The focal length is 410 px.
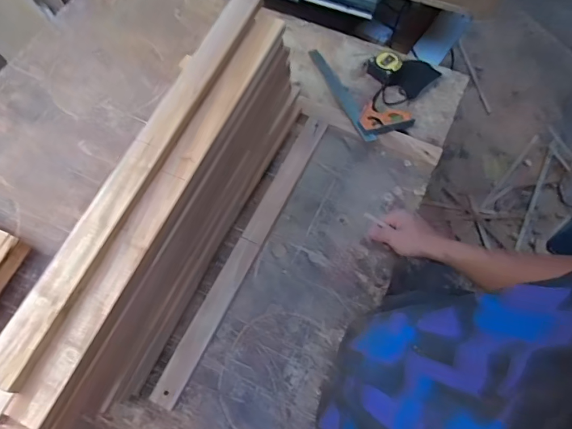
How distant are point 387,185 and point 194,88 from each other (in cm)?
43.6

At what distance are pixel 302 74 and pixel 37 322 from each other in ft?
2.394

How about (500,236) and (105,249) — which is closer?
(105,249)

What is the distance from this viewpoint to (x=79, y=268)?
1.459ft

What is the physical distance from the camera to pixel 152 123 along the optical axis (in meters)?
0.526

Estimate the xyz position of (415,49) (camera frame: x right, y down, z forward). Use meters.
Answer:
(0.471, -0.603, 1.492)

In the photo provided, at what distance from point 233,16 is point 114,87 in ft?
1.564

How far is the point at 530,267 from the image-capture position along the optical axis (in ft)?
1.790

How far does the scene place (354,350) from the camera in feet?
1.641

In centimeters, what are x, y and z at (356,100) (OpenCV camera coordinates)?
(15.2, -24.7, 88.8)

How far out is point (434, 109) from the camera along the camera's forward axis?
2.975 ft

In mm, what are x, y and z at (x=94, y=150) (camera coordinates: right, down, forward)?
(-402, -135, 857)

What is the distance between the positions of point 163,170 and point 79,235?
0.123m

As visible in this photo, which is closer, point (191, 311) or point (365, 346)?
point (365, 346)

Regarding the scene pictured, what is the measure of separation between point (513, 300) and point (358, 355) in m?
0.204

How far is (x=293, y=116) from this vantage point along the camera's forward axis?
2.761 feet

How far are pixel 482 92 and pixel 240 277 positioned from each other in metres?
2.086

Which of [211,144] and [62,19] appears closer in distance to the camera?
[211,144]

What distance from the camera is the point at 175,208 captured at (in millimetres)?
507

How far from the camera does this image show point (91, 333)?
0.435 m

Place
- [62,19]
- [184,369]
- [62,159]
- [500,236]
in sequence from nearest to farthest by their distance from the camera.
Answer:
[184,369], [62,159], [62,19], [500,236]

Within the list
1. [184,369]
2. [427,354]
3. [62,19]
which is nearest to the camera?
[427,354]

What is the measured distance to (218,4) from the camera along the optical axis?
1.017 meters
